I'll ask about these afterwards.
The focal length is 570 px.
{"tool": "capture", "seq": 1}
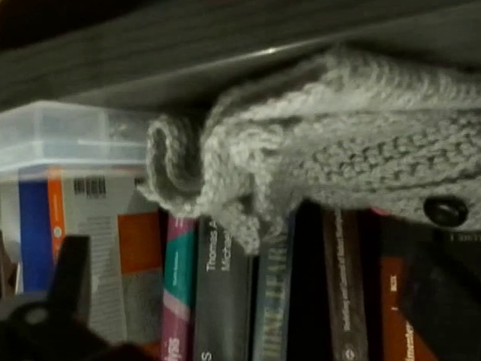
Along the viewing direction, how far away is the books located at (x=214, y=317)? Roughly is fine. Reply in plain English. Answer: Roughly 363 millimetres.
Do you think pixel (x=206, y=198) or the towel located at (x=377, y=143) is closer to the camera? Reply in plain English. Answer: Closer: pixel (x=206, y=198)
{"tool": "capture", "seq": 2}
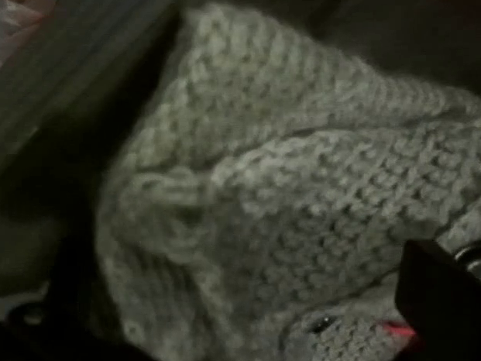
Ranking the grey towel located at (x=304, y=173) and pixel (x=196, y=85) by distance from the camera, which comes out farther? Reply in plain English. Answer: Farther: the grey towel located at (x=304, y=173)
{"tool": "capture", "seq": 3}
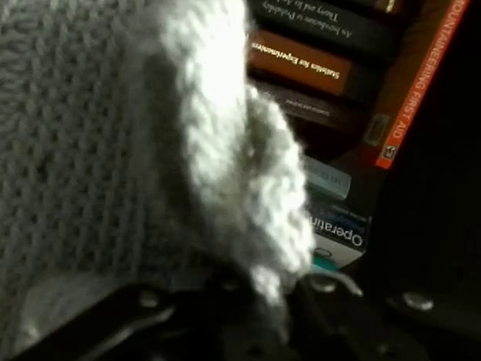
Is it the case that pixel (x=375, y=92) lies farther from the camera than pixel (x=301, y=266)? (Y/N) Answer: Y
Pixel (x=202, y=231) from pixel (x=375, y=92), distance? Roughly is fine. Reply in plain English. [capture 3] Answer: Just about 374 millimetres.
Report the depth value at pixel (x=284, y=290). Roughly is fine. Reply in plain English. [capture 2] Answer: Looks like 179 millimetres.
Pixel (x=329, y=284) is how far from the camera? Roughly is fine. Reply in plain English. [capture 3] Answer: It's about 132 millimetres away.
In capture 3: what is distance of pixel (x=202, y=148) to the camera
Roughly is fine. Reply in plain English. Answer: 134 millimetres from the camera.
